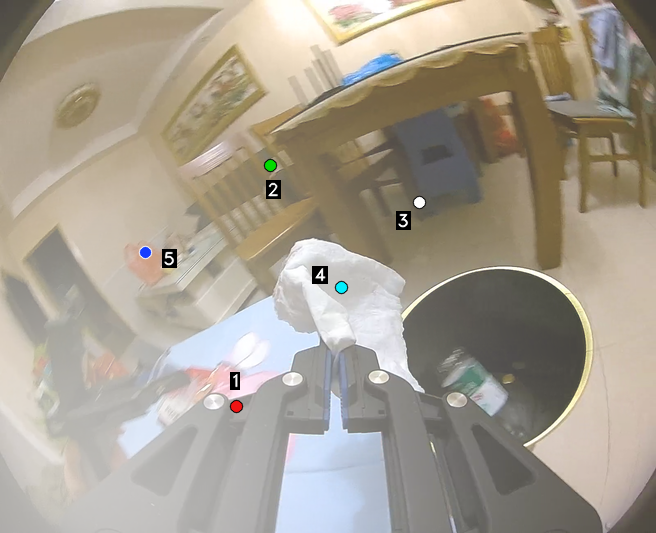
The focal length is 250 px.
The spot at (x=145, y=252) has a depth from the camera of 168.5 cm.
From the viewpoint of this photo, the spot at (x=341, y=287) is 12.8 cm away.
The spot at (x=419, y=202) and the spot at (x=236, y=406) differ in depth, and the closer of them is the spot at (x=236, y=406).
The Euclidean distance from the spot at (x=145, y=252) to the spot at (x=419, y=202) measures 209.3 cm.
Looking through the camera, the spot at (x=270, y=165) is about 124.1 cm away.
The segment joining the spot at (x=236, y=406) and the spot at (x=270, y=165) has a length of 133.3 cm.
